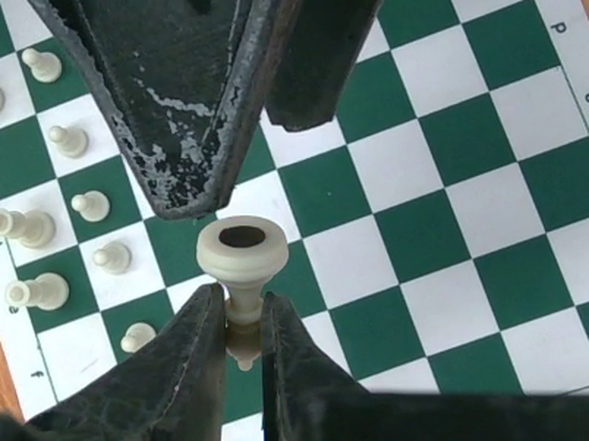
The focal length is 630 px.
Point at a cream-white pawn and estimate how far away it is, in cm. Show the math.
Position in the image: (40, 293)
Edge pixels: (5, 291), (69, 291)
Span in pixels = 69 - 5 = 64 px
Real span ≈ 3.2 cm
Distance = focal length × real span / span in pixels = 630 × 3.2 / 64 = 31.5 cm
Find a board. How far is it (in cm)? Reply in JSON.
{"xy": [493, 274], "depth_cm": 30.3}
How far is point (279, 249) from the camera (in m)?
0.132
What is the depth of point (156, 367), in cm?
9.7
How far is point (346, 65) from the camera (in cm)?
13.9
